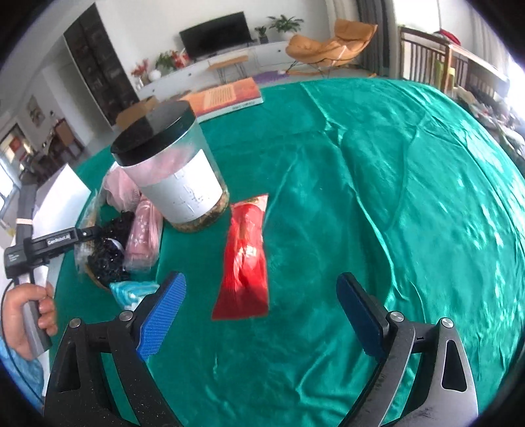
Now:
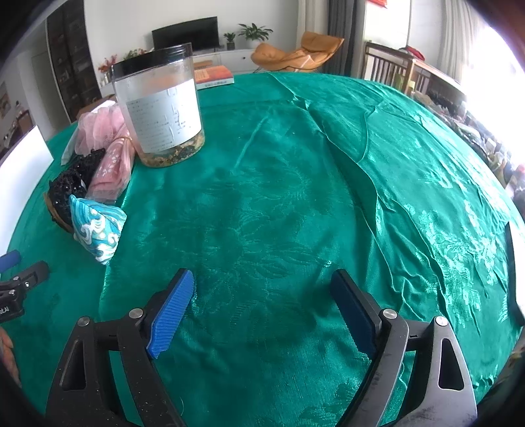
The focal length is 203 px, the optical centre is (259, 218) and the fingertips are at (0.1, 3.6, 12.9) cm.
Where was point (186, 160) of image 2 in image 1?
[211, 225]
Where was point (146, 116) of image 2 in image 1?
[162, 198]
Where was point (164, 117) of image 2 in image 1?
[179, 198]
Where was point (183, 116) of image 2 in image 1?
[198, 191]
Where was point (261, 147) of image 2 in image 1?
[284, 214]
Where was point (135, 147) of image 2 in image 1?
[161, 213]
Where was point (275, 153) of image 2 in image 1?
[298, 223]
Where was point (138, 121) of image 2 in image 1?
[156, 201]
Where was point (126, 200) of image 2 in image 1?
[160, 267]
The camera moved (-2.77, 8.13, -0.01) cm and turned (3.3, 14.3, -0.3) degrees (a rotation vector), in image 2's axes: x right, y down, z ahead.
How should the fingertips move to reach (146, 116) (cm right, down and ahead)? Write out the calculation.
Same point in image 1: (162, 198)
Lens distortion: too large to triangulate
Estimated depth ≈ 14.6 cm
Right of the camera ≈ -10.3 cm
Down from the camera ≈ -9.2 cm
From the fingertips = (right, down, depth) − fingertips = (-10.3, -9.2, 14.6) − (0.1, 3.6, 12.9) = (-10.4, -12.8, 1.7) cm
Between the fingers? no
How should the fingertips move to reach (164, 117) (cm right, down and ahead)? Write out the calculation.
Same point in image 1: (179, 198)
Lens distortion: too large to triangulate
Estimated depth ≈ 15.4 cm
Right of the camera ≈ -8.7 cm
Down from the camera ≈ -9.2 cm
From the fingertips = (right, down, depth) − fingertips = (-8.7, -9.2, 15.4) − (0.1, 3.6, 12.9) = (-8.8, -12.8, 2.5) cm
Between the fingers? no
